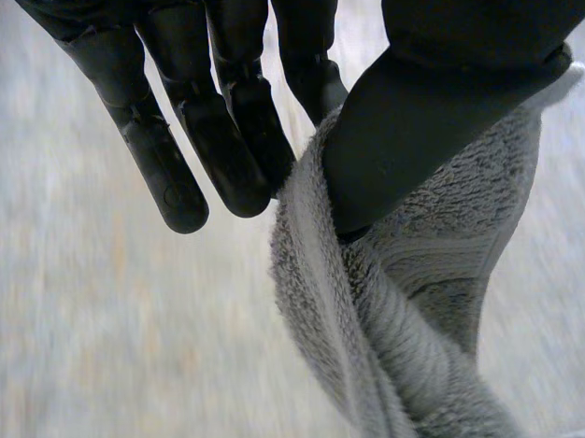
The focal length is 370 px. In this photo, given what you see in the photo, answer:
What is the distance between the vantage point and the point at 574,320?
717mm

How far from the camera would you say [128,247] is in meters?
0.609

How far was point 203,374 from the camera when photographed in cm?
56.5

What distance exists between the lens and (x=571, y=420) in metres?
0.647

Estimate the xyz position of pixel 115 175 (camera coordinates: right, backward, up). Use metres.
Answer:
(-0.315, -0.648, 0.078)

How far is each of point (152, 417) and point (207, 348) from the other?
121 millimetres

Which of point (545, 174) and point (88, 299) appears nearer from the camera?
point (88, 299)

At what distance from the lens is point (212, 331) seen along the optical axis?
589 millimetres

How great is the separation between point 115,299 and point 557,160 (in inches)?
38.42

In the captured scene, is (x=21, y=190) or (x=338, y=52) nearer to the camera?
(x=21, y=190)

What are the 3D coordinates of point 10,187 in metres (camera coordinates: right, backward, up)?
(-0.472, -0.607, 0.053)

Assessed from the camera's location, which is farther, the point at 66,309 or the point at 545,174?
the point at 545,174

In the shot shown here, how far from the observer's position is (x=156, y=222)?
633 mm

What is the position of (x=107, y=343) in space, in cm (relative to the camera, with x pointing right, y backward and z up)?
(-28.2, -55.5, -19.0)

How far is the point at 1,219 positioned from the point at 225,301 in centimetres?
38.7

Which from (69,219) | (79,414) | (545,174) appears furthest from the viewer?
(545,174)

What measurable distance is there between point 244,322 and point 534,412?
0.533 metres

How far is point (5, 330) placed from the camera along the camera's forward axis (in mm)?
535

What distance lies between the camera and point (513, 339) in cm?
68.0

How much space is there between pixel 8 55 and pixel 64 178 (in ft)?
0.934

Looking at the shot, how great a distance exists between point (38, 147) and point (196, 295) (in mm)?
386

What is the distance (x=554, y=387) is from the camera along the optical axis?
2.175 ft

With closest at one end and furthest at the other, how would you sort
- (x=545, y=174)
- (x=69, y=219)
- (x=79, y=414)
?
(x=79, y=414) < (x=69, y=219) < (x=545, y=174)
